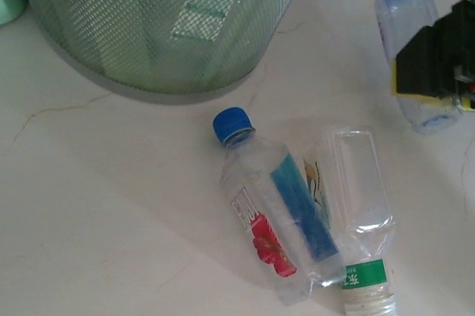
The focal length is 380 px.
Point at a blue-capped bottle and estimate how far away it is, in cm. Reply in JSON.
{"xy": [263, 186], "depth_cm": 28.6}
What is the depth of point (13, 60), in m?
0.299
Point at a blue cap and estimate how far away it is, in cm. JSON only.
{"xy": [232, 120], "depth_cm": 30.5}
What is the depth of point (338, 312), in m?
0.321
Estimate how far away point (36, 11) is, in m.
0.285
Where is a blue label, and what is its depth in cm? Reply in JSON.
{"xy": [289, 182], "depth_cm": 29.0}
